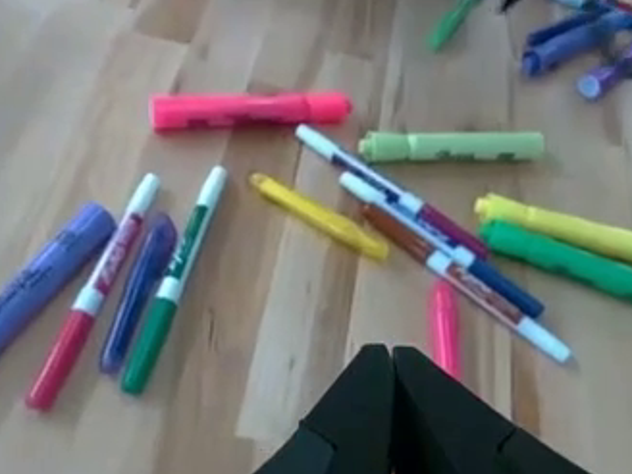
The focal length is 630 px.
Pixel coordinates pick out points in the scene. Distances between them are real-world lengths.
* **direct distance the spot at x=359, y=342–the spot at x=615, y=241:** 17.2 cm
* **viewer distance to the spot at x=286, y=22:** 45.3 cm
* **the spot at x=486, y=471 z-depth:** 6.2 cm
* **the spot at x=284, y=457 or the spot at x=631, y=278 farther away:** the spot at x=631, y=278
* **Euclidean distance the spot at x=284, y=457 to the spot at x=484, y=51:** 45.8 cm
* **the spot at x=484, y=51 camera distance:** 47.4 cm
* **estimated depth of the spot at x=615, y=241:** 36.4 cm
